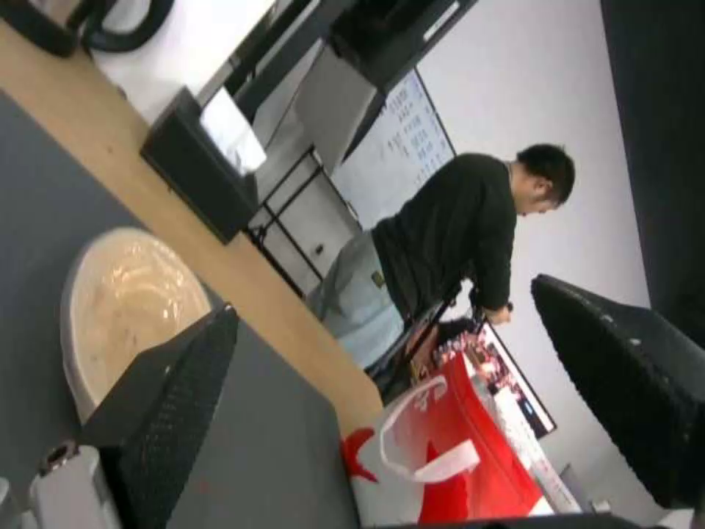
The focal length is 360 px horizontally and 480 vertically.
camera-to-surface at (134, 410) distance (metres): 0.07
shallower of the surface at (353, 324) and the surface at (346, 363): surface at (346, 363)
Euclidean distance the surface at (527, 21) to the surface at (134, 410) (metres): 3.52
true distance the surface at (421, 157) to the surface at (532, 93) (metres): 1.04
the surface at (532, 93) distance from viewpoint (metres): 3.04
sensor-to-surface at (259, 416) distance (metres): 0.56
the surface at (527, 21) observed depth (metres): 2.87
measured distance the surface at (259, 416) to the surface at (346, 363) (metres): 0.54
